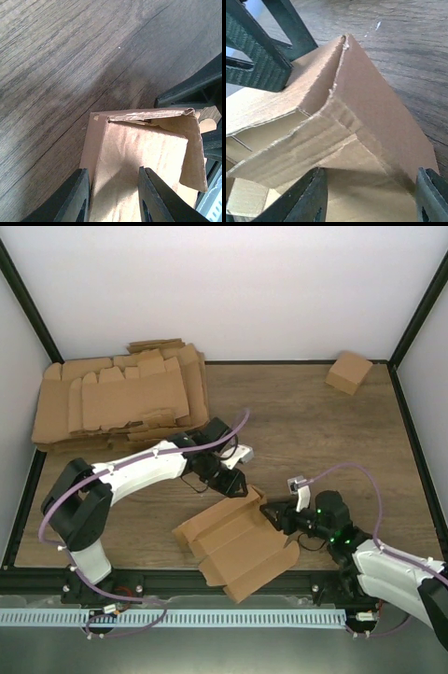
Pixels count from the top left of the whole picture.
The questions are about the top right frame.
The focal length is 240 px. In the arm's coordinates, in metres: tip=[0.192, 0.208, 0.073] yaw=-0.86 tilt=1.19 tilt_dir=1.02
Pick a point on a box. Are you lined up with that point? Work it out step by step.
Box: pixel (368, 101)
Going straight down, the gripper lands at: (370, 183)
Error right in the image ≈ 0.010 m
Error up in the image ≈ 0.026 m
Image right, in the arm's axes = (cos(yaw), sin(yaw)) = (cos(-0.86), sin(-0.86)) = (0.652, -0.758)
Image up, in the arm's axes = (-sin(yaw), cos(yaw)) = (0.758, 0.652)
Move = error right × image right + error up × image up = 0.010 × (0.652, -0.758) + 0.026 × (0.758, 0.652) = (0.026, 0.009) m
Target = tip + move = (0.192, 0.208) + (0.026, 0.009) = (0.218, 0.217) m
Length of the move = √(0.026² + 0.009²) = 0.028 m
Lined up (within 0.02 m)? 0.028 ≥ 0.02, so no
